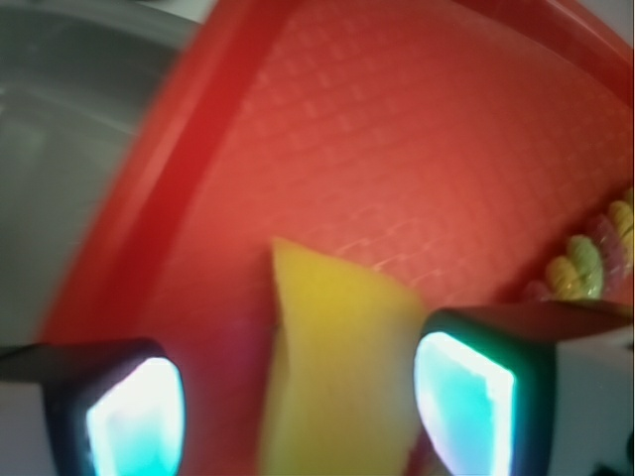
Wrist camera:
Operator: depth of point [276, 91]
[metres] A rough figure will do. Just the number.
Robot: 0.11
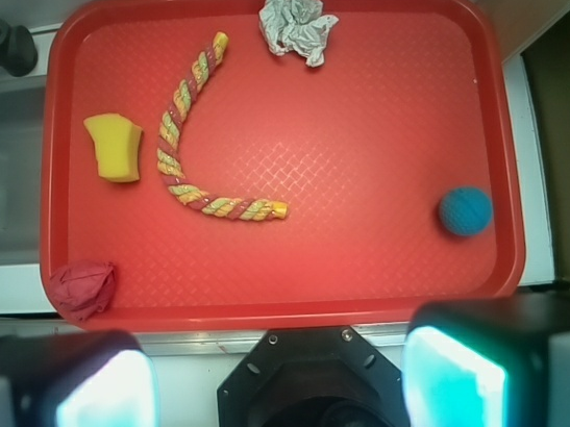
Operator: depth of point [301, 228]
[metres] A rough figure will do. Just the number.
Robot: 0.29
